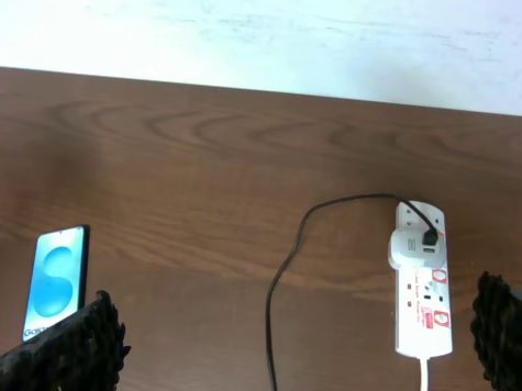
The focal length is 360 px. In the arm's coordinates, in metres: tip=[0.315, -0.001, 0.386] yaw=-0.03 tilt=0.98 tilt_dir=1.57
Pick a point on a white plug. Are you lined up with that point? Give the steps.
White plug: pixel (418, 259)
Where the gripper would land if it went straight down: (301, 390)
Offset right in the image ≈ 0.149 m
Offset up in the image ≈ 0.142 m
Image right, in the arm's axes = (cos(yaw), sin(yaw)) = (cos(-0.03), sin(-0.03)) = (1.000, -0.030)
Image up, in the arm's axes = (-sin(yaw), cos(yaw)) = (0.030, 1.000)
Move = offset right * image right + offset up * image up = 0.149 * (1.000, -0.030) + 0.142 * (0.030, 1.000) = (0.153, 0.138) m
New position = tip + move = (0.315, -0.001) + (0.153, 0.138) = (0.468, 0.137) m
Distance to move = sqrt(0.153^2 + 0.138^2) = 0.206 m
Lined up (within 0.02 m)? 0.206 >= 0.02, so no
